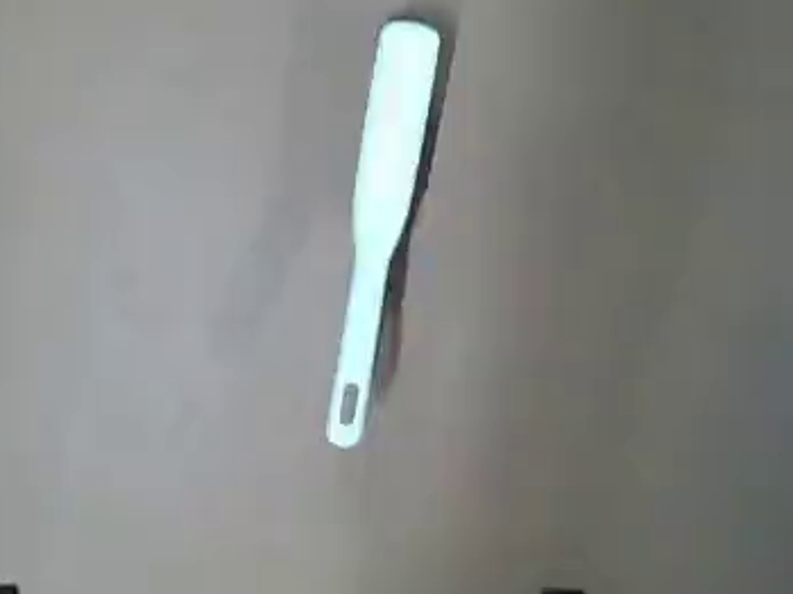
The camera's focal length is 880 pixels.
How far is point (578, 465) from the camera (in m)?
0.66
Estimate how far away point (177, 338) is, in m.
0.65
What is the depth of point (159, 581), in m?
0.70
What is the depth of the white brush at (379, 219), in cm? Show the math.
Real span: about 27.5 cm
Endpoints: (343, 447), (412, 22)
Span in pixels = sqrt((412 - 343)^2 + (447 - 22)^2) = 431 px
Distance from the camera = focal length * real span / span in pixels = 880 * 27.5 / 431 = 56.1 cm
